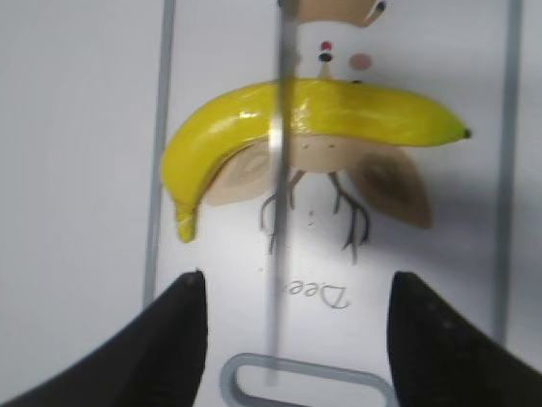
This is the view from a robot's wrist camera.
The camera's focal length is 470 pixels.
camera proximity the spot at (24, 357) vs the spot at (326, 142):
the spot at (326, 142)
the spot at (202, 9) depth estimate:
304 mm
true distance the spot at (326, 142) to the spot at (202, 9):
119 mm
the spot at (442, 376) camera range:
83 mm
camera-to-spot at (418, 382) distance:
96 mm
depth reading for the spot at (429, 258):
283 mm
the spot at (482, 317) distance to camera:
279 mm
